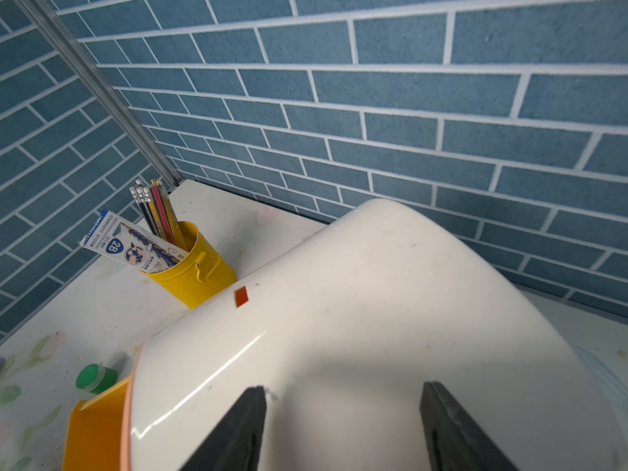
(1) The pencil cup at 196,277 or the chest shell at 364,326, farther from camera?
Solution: the pencil cup
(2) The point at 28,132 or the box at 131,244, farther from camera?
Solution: the point at 28,132
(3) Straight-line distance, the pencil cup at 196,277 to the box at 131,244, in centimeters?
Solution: 8.9cm
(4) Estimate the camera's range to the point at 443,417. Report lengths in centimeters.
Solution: 7.1cm
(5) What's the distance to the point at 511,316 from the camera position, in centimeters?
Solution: 10.5cm
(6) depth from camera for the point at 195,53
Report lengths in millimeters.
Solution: 399mm
